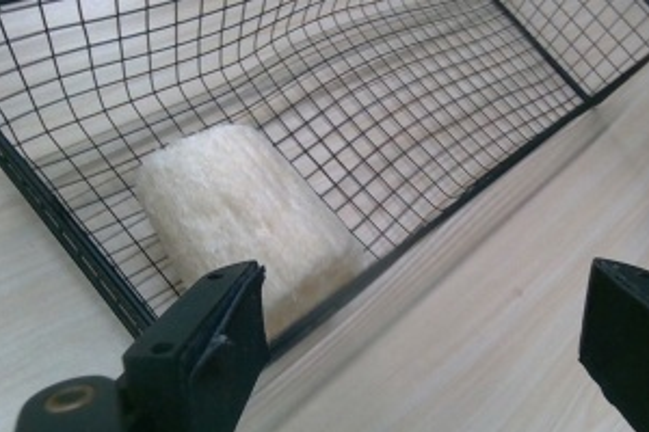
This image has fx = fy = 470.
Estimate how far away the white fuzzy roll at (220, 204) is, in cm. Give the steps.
True span ≈ 8.2 cm
Edge pixels: (170, 145), (310, 308)
Span in the image = sqrt((310 - 170)^2 + (308 - 145)^2) = 215 px
Distance from the camera = focal length * true span / span in the image = 470 * 8.2 / 215 = 17.9 cm
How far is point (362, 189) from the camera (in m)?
0.266
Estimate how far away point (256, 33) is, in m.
0.279
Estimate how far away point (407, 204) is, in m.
0.272
